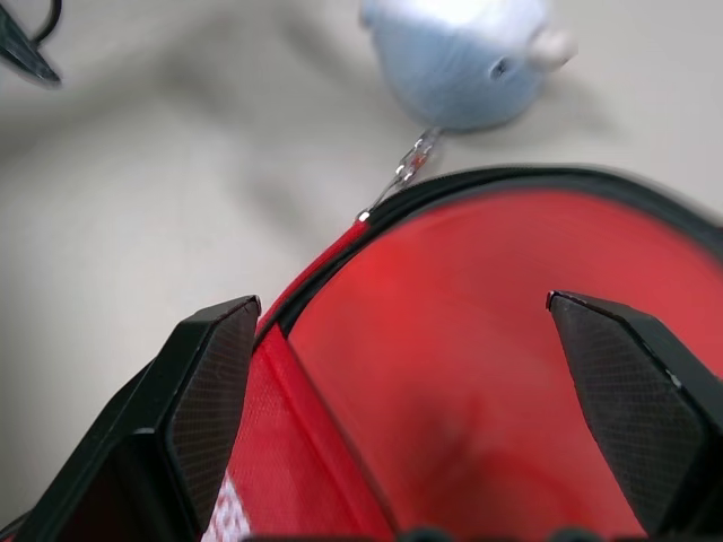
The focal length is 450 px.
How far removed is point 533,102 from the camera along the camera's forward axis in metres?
0.237

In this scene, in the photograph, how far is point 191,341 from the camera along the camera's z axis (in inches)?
2.92

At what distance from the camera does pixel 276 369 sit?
0.148 metres

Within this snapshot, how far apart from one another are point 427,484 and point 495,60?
17.6cm

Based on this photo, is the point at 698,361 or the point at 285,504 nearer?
the point at 698,361

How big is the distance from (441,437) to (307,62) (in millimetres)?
231

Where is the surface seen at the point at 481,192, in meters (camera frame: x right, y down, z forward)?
(0.054, -0.033, 0.191)

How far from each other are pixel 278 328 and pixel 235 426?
7.1 cm

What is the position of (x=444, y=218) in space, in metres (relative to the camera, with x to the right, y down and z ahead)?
(0.036, -0.021, 0.183)

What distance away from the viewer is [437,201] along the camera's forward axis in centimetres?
19.0

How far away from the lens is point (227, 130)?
0.260 meters

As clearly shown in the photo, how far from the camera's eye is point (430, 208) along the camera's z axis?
0.618ft

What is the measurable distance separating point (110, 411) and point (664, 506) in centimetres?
8.2

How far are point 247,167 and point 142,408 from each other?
20.3cm

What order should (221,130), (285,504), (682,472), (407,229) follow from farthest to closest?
(221,130)
(407,229)
(285,504)
(682,472)

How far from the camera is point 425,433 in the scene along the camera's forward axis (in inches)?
5.63

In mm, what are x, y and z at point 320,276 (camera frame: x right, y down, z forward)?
(-14, 2, 177)

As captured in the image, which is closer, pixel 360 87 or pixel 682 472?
pixel 682 472

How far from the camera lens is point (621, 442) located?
0.077 m

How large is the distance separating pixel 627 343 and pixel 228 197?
0.208 metres

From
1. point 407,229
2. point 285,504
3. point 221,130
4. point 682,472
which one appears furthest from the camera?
point 221,130

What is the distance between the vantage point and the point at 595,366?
0.285ft

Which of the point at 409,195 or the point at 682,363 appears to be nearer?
the point at 682,363
